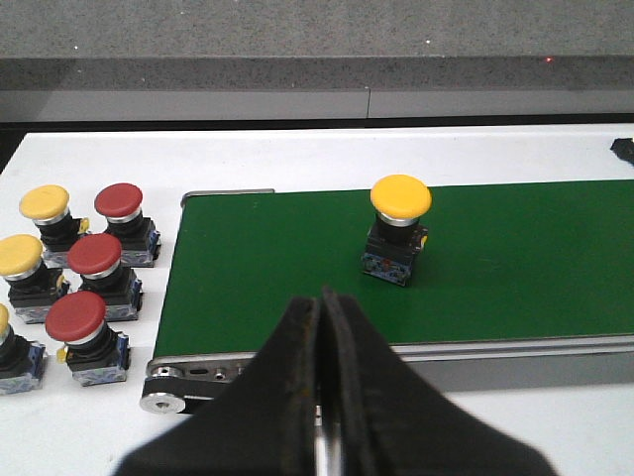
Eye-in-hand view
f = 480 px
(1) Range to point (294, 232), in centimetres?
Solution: 38.8
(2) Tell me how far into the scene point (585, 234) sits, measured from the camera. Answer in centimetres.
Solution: 38.3
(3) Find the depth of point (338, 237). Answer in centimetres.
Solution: 38.3
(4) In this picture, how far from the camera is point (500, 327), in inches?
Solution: 12.9
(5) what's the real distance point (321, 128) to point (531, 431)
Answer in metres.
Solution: 0.393
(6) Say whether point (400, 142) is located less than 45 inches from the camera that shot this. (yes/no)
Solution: yes
